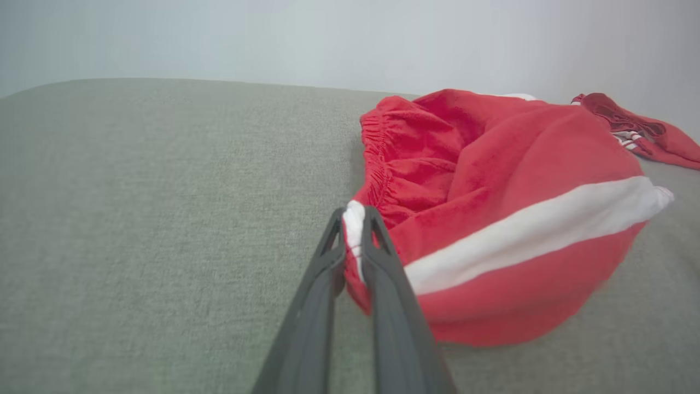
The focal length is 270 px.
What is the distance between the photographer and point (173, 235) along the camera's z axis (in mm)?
162

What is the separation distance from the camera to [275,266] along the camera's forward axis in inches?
6.20

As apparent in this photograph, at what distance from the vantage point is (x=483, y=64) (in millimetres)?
562

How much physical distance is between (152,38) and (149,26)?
0.061 ft

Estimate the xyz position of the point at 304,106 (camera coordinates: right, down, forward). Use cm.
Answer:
(-5.2, -11.7, 30.2)

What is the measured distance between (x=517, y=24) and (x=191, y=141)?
2.099 ft

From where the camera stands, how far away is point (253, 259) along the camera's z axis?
15.9 cm

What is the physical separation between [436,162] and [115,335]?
0.727 ft

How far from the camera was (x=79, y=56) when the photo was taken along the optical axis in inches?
17.38

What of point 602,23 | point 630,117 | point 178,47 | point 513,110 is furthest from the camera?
point 602,23

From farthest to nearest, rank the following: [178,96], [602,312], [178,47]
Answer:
1. [178,47]
2. [178,96]
3. [602,312]

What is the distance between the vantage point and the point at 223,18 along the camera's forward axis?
1.460ft

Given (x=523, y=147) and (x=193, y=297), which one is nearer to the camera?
(x=193, y=297)

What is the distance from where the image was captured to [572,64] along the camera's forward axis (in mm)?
587

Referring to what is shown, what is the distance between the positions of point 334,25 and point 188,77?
29.3cm

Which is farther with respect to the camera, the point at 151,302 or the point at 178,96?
the point at 178,96

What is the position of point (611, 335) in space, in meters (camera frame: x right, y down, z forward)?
(0.166, 0.081, 0.159)

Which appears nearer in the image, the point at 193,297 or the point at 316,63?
the point at 193,297

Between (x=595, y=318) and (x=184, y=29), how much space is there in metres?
0.654

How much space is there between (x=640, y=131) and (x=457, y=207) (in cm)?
42.0

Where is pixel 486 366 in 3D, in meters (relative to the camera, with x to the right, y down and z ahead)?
(0.074, 0.085, 0.139)

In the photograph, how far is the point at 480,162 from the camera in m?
0.179

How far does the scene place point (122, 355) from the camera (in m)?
0.120
